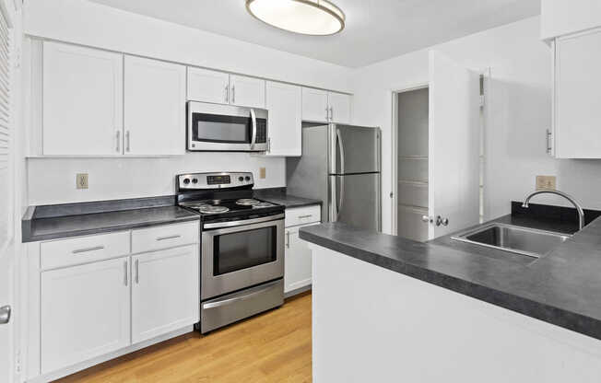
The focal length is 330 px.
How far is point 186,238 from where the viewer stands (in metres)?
2.38

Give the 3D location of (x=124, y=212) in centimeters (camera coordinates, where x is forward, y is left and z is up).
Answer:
(255, 137, -16)

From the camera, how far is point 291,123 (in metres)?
3.30

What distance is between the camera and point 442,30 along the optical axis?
2.71 m

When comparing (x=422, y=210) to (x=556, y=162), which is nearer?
(x=556, y=162)

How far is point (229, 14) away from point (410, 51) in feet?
5.86

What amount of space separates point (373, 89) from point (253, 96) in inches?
55.3

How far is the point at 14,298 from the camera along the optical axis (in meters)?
1.36

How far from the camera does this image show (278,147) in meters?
3.21

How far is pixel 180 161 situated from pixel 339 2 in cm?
182

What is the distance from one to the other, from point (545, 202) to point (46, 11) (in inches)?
142

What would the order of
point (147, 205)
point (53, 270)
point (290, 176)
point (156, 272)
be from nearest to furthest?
point (53, 270) → point (156, 272) → point (147, 205) → point (290, 176)

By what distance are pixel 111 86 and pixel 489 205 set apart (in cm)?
303

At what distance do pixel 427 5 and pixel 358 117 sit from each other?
63.0 inches

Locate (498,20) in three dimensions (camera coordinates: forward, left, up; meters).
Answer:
(2.49, -1.51, 1.30)

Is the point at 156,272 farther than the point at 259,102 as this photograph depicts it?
No

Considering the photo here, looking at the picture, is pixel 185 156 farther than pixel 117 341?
Yes

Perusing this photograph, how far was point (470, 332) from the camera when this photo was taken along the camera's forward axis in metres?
0.72

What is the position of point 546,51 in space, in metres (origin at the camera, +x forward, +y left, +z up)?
(2.35, -1.77, 1.01)

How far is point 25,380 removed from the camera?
185cm

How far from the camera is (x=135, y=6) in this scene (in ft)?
7.51

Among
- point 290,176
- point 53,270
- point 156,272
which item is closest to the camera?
point 53,270

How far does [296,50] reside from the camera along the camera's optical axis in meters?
3.15
